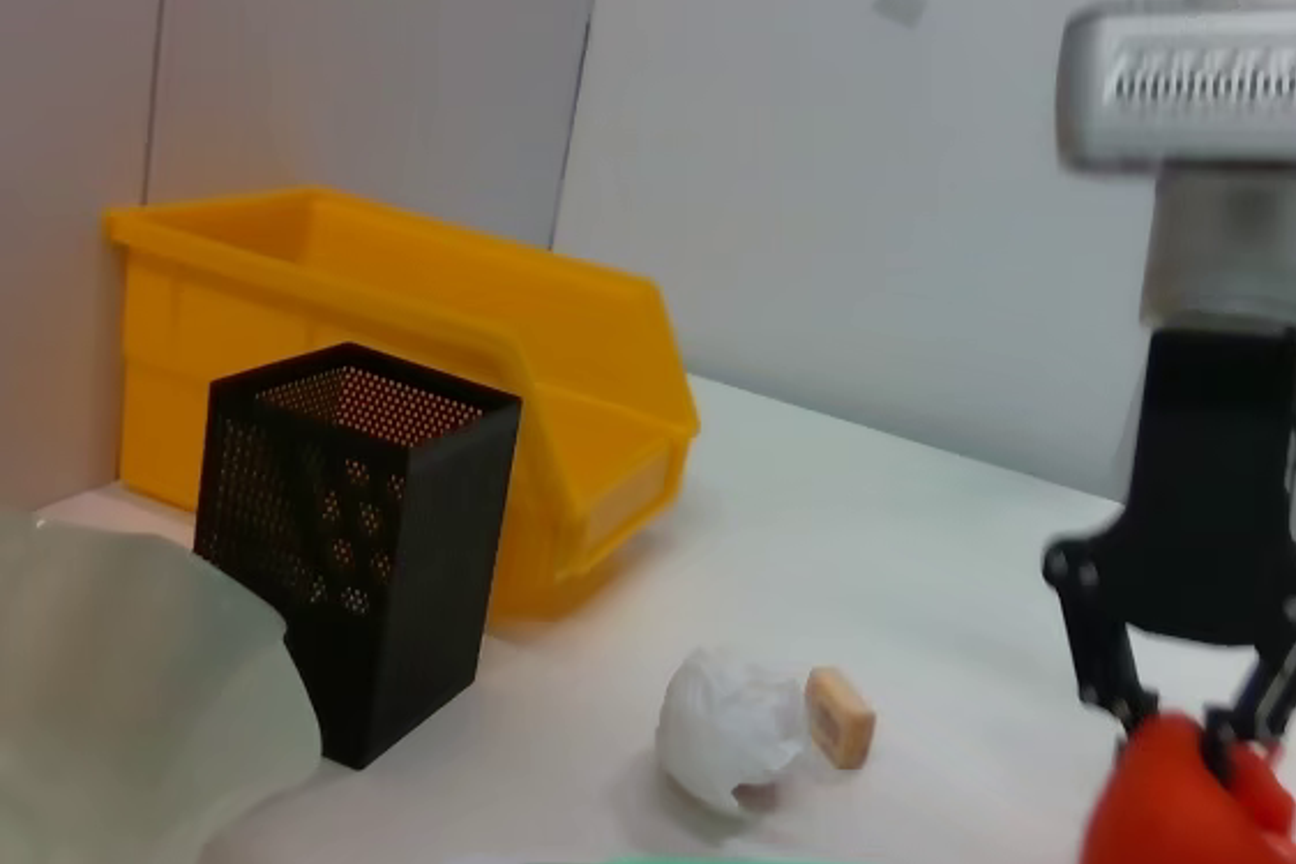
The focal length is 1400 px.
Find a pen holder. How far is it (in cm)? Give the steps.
Pixel: (356, 461)
Edge pixels: (196, 529), (489, 580)
Apparent size = √((489 − 196)² + (580 − 529)²) = 297 px
Actual size ≈ 9.6 cm
Distance = focal length × actual size / apparent size = 1400 × 9.6 / 297 = 45.3 cm
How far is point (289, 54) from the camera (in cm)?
63.6
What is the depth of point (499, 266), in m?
0.646
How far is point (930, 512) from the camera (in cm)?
78.1
